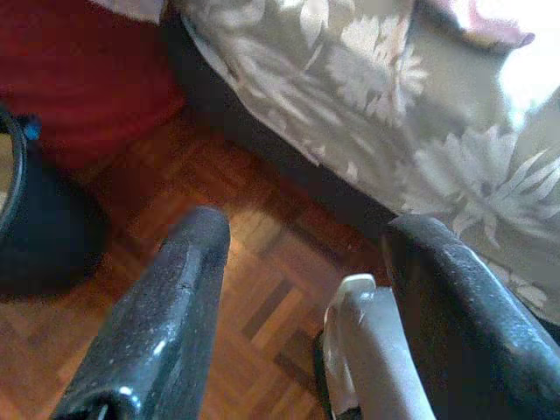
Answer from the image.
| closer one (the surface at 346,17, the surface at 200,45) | The surface at 346,17. |
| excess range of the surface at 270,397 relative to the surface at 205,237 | 514mm. |
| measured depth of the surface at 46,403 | 586mm. |
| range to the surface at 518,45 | 264mm. |
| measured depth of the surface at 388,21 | 298mm. |
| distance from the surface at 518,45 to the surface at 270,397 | 583mm. |
